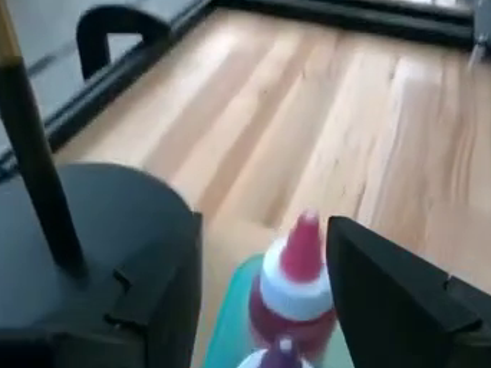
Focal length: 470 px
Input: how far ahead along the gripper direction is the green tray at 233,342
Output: 98 mm
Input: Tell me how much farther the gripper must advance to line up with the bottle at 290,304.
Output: 36 mm
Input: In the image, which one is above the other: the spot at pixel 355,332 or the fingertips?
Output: the fingertips
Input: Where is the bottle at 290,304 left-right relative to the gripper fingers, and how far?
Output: 10 mm right
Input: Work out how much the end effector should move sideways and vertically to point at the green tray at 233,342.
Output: 9 mm left / 117 mm down
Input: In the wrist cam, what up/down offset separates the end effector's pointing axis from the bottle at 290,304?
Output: 45 mm down
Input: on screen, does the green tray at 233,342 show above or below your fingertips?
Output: below
